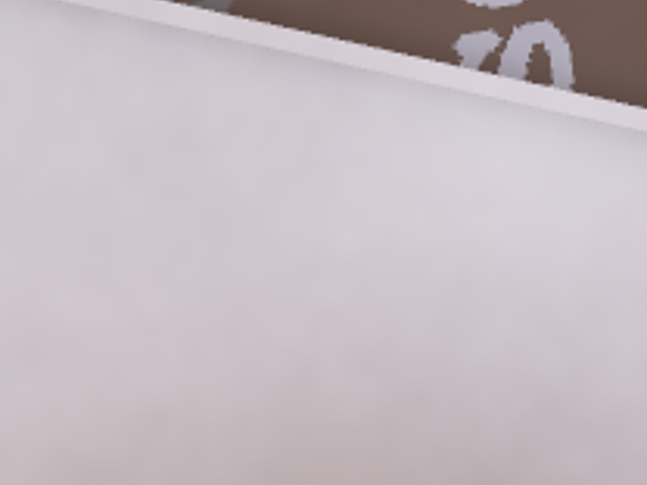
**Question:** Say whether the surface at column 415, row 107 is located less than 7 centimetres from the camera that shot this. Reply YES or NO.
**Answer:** NO

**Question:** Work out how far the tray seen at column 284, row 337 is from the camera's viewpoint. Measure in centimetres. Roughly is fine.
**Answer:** The depth is 17 centimetres.

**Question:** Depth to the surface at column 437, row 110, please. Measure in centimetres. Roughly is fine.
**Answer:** I'd estimate 16 centimetres.

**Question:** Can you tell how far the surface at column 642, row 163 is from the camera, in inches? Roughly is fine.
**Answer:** 6 inches from the camera.

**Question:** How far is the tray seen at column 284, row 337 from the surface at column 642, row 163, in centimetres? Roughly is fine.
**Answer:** It's about 6 centimetres.

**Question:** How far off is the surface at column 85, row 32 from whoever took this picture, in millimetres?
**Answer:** Somewhere near 161 millimetres.

